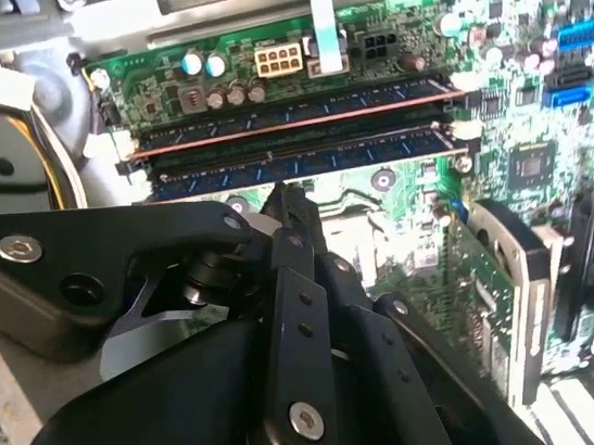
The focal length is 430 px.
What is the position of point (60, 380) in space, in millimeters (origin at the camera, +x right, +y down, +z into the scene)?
(-36, 24, 63)

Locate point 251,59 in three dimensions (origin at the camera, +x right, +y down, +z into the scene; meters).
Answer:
(-0.019, -0.069, 0.181)

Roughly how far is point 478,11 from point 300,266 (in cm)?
14.2

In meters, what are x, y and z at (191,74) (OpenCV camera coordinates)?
(-0.046, -0.064, 0.184)

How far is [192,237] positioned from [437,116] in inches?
5.58

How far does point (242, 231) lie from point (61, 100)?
14.7cm

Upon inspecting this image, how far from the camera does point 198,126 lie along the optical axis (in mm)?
186

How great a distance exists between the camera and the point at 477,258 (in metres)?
0.193

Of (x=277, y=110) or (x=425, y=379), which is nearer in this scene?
(x=425, y=379)

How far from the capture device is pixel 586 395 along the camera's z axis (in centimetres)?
27.8

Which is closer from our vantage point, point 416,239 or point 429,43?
point 429,43

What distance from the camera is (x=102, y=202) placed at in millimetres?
225

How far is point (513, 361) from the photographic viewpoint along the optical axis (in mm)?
179

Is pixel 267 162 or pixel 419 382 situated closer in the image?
pixel 419 382

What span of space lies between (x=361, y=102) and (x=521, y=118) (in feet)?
0.276

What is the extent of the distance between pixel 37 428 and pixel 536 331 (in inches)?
6.97

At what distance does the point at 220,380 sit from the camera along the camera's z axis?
0.070 m

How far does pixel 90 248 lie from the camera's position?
75mm

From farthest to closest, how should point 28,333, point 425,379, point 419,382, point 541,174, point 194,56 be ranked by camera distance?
point 541,174 → point 194,56 → point 425,379 → point 419,382 → point 28,333

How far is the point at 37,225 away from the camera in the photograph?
0.239ft

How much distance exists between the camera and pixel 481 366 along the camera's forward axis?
21.5 cm

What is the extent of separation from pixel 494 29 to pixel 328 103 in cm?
7.6

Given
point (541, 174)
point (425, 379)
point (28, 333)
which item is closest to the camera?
point (28, 333)
